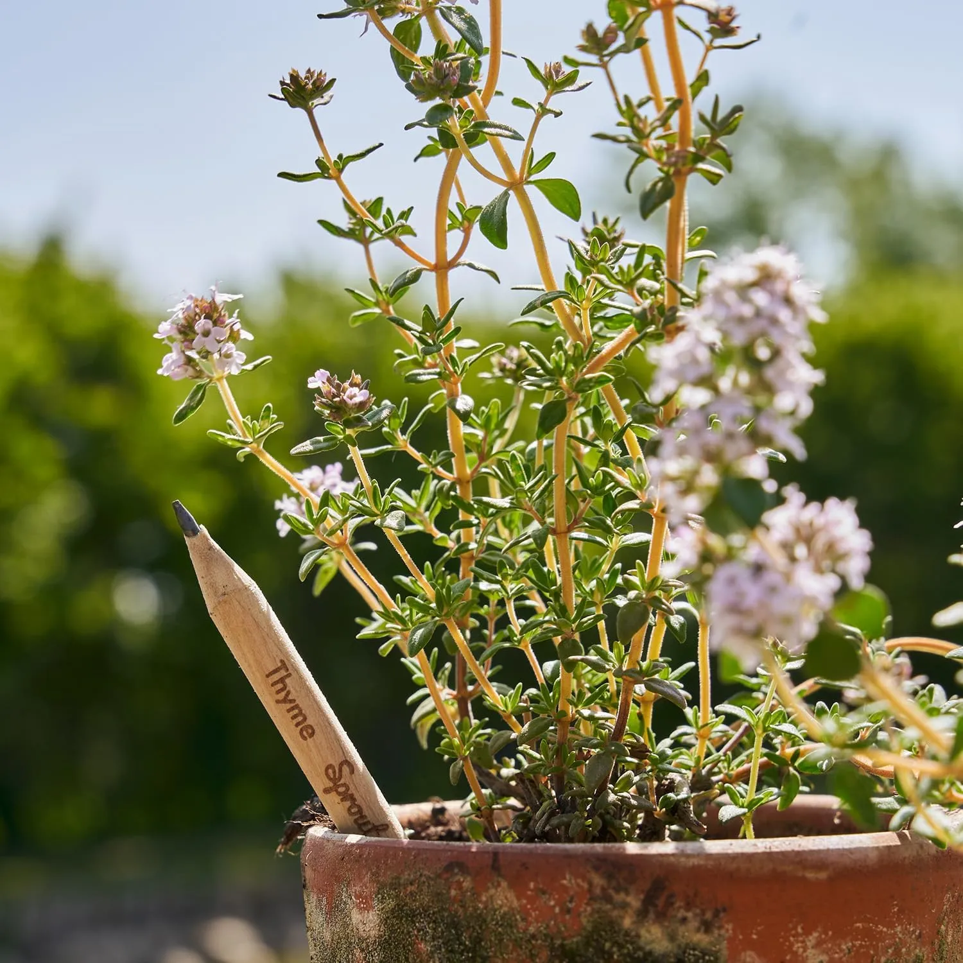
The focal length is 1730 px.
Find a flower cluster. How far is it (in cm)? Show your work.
Location: (736, 377)
Endpoints: (676, 520), (782, 248)
Apparent span = √((782 - 676)² + (520 - 248)²) = 292 px
Physical span ≈ 2.9 cm
Depth = focal length · physical span / apparent span = 1730 · 2.9 / 292 = 17.2 cm
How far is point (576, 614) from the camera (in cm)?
23.0
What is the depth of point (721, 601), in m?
0.166
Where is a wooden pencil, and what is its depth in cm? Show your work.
Location: (286, 689)
Endpoints: (173, 504), (387, 837)
Apparent span = √((387 - 173)² + (837 - 504)²) = 396 px
Physical span ≈ 5.3 cm
Depth = focal length · physical span / apparent span = 1730 · 5.3 / 396 = 23.2 cm
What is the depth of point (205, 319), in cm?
23.2
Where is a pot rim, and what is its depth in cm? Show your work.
Location: (657, 847)
Endpoints: (305, 841), (926, 841)
Apparent span = 926 - 305 = 621 px
Physical span ≈ 7.2 cm
Depth = focal length · physical span / apparent span = 1730 · 7.2 / 621 = 20.1 cm
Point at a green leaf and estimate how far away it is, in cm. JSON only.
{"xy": [831, 657], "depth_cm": 17.2}
